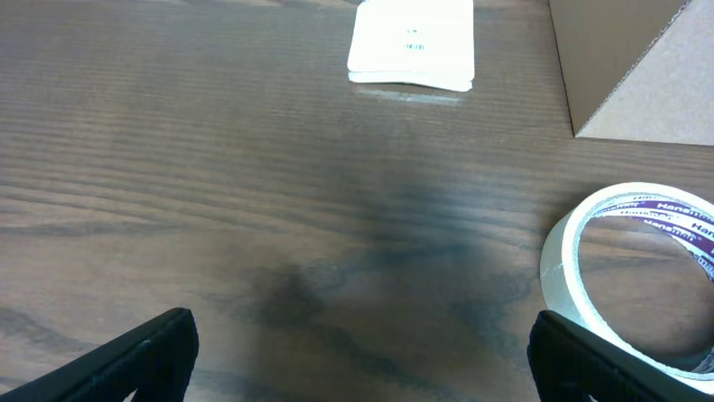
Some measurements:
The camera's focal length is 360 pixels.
The white tape roll sits 17 centimeters from the camera.
The lateral shift required before the jaws line up with the white tape roll is 15 centimeters right.
